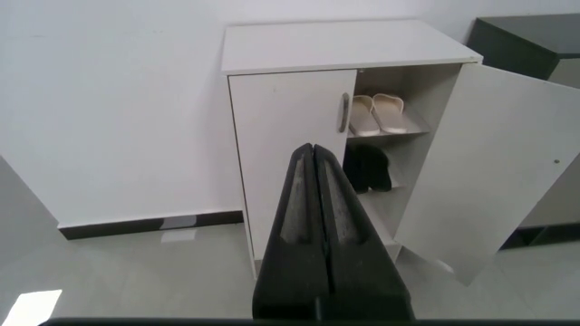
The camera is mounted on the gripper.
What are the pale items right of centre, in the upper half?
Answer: a pair of slippers
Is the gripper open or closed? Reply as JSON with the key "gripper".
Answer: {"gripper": "closed"}
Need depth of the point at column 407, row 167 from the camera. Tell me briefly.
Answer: The depth is 92.4 cm.
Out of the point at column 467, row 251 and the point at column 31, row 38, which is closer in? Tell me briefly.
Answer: The point at column 31, row 38, I think.
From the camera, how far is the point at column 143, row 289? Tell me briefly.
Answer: About 105.7 cm.
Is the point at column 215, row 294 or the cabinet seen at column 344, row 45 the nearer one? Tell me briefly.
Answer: The cabinet seen at column 344, row 45 is the nearer one.
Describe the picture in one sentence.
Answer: A dark gripper points toward a white cabinet against a white wall, with its right door open to show pale slippers and a dark item on the shelves.
